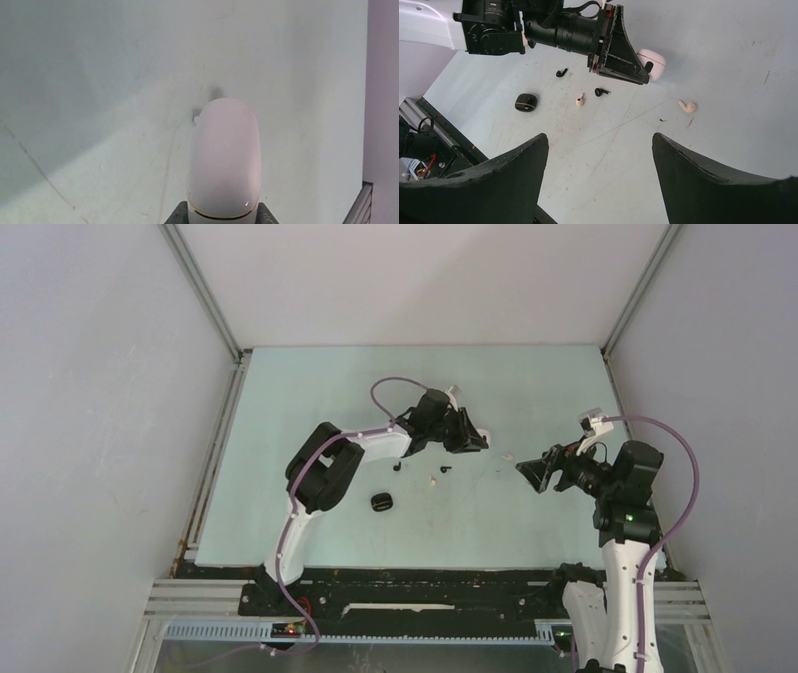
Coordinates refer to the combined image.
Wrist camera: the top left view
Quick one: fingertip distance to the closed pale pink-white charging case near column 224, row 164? 0.047 m
